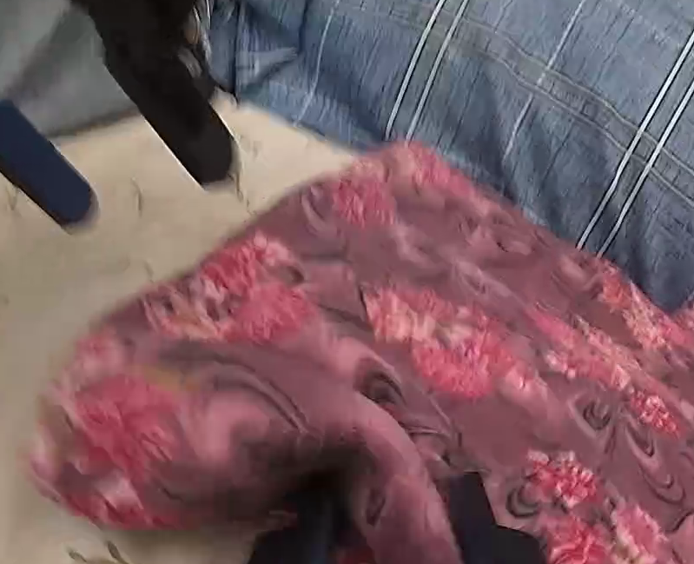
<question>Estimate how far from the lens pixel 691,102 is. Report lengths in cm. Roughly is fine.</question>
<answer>26 cm</answer>
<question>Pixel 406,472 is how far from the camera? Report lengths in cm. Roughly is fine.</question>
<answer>9 cm</answer>
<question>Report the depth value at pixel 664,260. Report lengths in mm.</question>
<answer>280 mm</answer>
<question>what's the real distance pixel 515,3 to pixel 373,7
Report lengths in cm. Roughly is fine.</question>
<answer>10 cm</answer>
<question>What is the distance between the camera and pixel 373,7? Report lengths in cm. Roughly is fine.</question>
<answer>34 cm</answer>
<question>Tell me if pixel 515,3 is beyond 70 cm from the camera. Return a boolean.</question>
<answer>false</answer>
